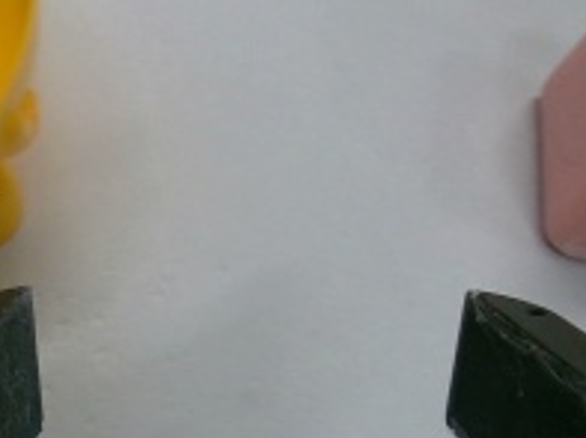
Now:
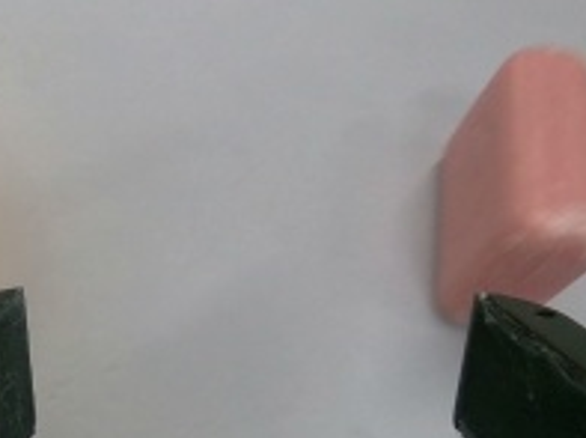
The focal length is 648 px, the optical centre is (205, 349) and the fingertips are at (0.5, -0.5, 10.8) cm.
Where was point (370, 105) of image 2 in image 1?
[467, 37]
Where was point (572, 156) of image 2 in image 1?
out of view
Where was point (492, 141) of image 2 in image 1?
out of view
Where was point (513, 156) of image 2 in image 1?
out of view
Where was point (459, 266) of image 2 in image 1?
[576, 193]
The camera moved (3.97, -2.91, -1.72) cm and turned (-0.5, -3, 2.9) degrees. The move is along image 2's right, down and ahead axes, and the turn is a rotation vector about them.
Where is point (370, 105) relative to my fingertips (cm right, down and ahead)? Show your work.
In image 1: (467, 37)
Lens distortion: small
Without the rotation = (467, 37) rotated by (0.5, 3, -2.9) degrees = (492, 9)
Shift in x = 492 - 370 = 122 px
Pixels from centre = 492 - 205 = 287 px
Depth = (focal length · move right - pixels from centre · move ahead) / shift = (648 · 3.97 - 287 · (-1.72)) / 122 = (2572.56 - (-493.64)) / 122 = 3066.2 / 122 = 25.1 cm
Right of the camera = (x - centre x) · depth / focal length = (370 - 205) · 25.1 / 648 = 6.4 cm
Down from the camera = (y - centre y) · depth / focal length = (105 - 349) · 25.1 / 648 = -9.5 cm
Offset = (right, down, depth) - fingertips = (6.4, -9.5, 25.1) - (0.5, -0.5, 10.8) = (5.9, -9.0, 14.3) cm
Is that point where the fingertips would close? no
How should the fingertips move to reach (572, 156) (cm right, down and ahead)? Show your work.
In image 1: out of view, so can't triangulate
Depth by eye ≈ 18.1 cm
Right of the camera = (x - centre x) · depth / focal length = (572 - 205) · 18.1 / 648 = 10.3 cm
Down from the camera = (y - centre y) · depth / focal length = (156 - 349) · 18.1 / 648 = -5.4 cm
Offset = (right, down, depth) - fingertips = (10.3, -5.4, 18.1) - (0.5, -0.5, 10.8) = (9.8, -4.9, 7.3) cm
Is that point where the fingertips would close? no
